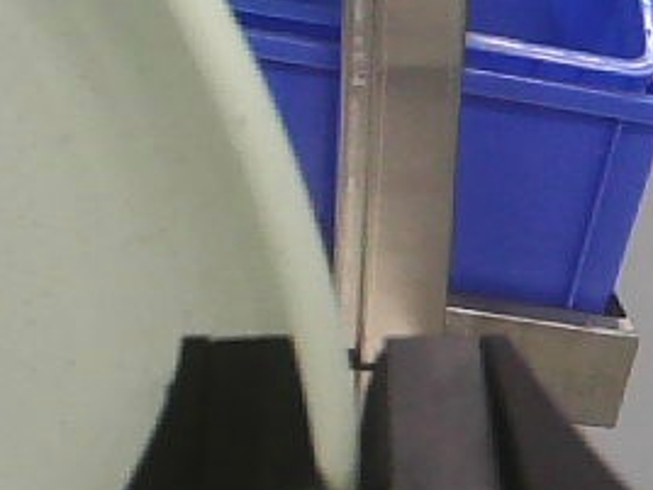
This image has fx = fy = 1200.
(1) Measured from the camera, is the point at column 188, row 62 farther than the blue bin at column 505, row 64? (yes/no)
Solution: No
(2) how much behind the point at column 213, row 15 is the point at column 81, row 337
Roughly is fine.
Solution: 3 centimetres
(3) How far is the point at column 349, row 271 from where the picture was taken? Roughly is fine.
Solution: 68 centimetres
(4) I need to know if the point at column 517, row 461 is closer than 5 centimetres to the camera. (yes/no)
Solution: No
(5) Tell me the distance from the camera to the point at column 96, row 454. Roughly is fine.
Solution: 14 centimetres
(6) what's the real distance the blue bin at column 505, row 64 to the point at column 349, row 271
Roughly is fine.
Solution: 15 centimetres
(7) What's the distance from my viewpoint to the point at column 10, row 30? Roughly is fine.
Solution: 13 centimetres
